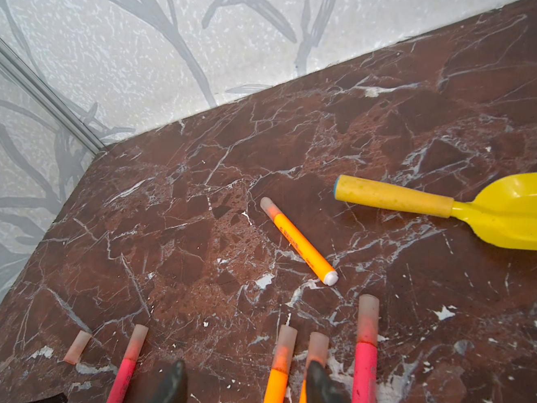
Operator: If the translucent pen cap at x=269, y=207 and the pinkish pen cap at x=139, y=333 were swept leftward together in the camera's view, which of the pinkish pen cap at x=139, y=333 or the translucent pen cap at x=269, y=207 would be at the back, liable to be bumped from behind?
Robot: the translucent pen cap
Operator: If this photo were turned upside down, which would then appear higher in it: the translucent pen cap at x=269, y=207 or the pinkish pen cap at x=139, y=333?
Robot: the pinkish pen cap
Operator: If you listed the objects in the order a Hebrew reader scans a line, which comes last, the translucent pen cap at x=269, y=207 or the pinkish pen cap at x=139, y=333?
Robot: the pinkish pen cap
